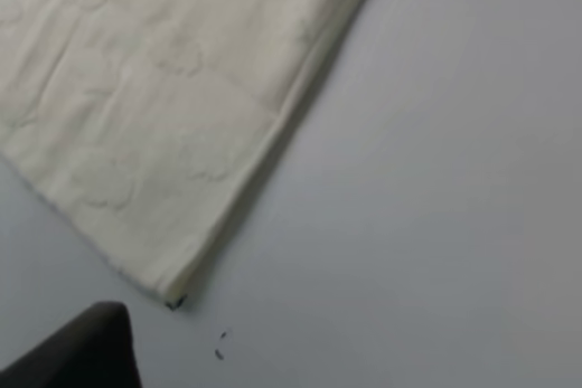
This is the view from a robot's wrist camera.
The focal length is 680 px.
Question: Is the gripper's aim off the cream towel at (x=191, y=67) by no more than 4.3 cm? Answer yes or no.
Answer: No.

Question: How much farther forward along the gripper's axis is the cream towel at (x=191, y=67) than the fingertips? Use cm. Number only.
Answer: 26.1

